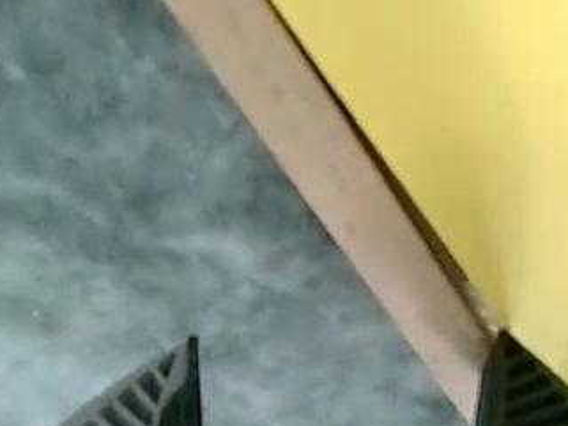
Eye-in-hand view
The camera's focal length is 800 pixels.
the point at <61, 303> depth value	12.1 cm
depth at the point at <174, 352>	11.9 cm
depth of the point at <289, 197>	11.5 cm
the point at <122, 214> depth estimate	11.4 cm
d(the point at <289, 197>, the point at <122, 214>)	2.4 cm
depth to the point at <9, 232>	11.4 cm
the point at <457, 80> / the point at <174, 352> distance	5.7 cm
